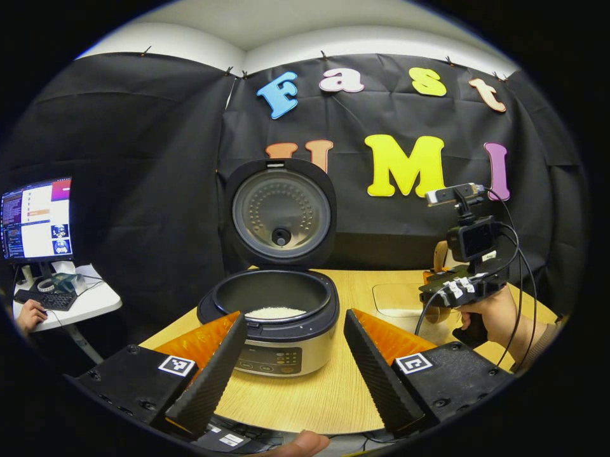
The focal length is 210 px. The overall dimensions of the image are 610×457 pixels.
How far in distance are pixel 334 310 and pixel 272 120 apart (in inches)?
37.64

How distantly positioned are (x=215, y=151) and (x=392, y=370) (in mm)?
1093

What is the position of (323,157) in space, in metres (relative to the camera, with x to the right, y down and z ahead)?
(0.080, -0.337, 0.796)

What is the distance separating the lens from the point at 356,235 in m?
0.79

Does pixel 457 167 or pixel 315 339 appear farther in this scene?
pixel 457 167

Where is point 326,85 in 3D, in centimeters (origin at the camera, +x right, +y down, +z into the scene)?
(11.4, -78.3, 73.2)

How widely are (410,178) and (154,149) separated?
107.4 centimetres

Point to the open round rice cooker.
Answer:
[274, 318]

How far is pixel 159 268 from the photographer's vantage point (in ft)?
2.35

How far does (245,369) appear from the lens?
0.20m

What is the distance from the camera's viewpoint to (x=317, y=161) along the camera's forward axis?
80.6 centimetres

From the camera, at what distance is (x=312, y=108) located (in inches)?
30.84

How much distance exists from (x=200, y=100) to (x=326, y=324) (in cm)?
117.3

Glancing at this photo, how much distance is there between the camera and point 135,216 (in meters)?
0.61

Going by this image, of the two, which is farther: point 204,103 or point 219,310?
point 204,103

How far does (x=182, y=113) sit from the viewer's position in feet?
2.23

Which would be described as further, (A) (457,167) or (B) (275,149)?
(B) (275,149)

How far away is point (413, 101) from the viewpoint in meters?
0.61
